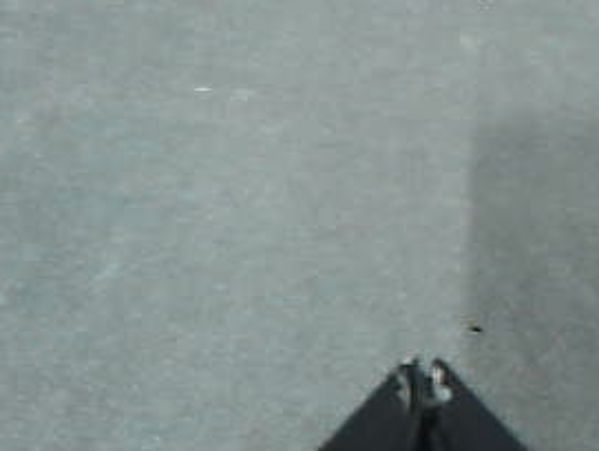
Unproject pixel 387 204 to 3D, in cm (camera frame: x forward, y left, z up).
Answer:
(35.4, -3.1, 0.7)

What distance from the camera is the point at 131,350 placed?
0.294 m

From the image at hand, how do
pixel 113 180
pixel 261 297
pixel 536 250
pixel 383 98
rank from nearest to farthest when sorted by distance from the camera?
1. pixel 261 297
2. pixel 536 250
3. pixel 113 180
4. pixel 383 98

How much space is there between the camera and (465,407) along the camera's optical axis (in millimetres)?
115

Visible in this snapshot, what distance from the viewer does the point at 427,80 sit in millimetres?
424

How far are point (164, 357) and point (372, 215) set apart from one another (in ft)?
0.306

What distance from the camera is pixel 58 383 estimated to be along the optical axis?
0.930 ft

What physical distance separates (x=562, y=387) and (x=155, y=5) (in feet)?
0.888

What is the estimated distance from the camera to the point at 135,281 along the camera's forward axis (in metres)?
0.316

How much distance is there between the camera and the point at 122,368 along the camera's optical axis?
0.288 m

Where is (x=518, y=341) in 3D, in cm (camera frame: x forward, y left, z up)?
(30.1, -6.6, -3.6)

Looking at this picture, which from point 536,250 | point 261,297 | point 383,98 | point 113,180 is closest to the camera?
point 261,297

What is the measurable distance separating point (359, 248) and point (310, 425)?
0.252ft

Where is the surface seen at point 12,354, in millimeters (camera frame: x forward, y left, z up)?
(291, 78, -35)

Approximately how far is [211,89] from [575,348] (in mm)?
186

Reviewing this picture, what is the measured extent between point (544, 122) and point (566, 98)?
2.6 cm

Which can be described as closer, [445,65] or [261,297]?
[261,297]

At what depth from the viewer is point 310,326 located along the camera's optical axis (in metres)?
0.304

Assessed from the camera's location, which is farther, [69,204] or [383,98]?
[383,98]

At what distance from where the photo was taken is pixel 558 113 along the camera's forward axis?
408mm

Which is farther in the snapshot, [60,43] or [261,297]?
[60,43]

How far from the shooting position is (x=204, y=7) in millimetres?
465

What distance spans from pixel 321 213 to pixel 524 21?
18.9 cm
